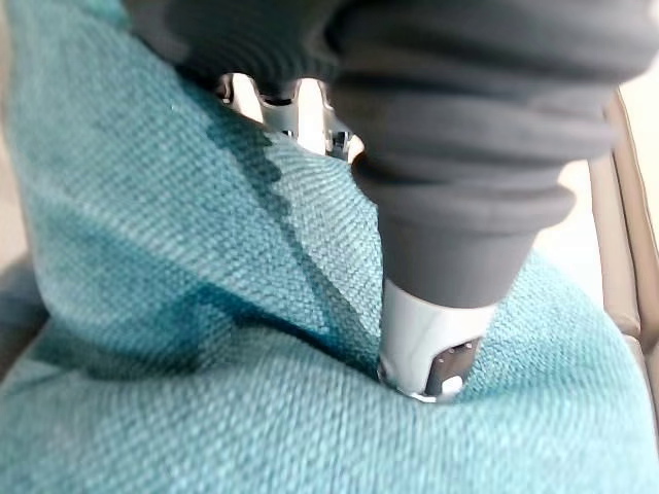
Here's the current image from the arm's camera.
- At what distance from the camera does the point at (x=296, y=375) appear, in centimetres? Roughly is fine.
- 8 cm
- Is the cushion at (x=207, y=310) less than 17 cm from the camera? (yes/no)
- yes
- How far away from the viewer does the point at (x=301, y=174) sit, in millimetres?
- 102 mm
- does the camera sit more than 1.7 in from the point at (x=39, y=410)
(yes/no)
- yes
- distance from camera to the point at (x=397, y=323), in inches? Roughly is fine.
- 3 in
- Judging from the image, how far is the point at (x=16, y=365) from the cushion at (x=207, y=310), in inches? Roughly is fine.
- 2 in
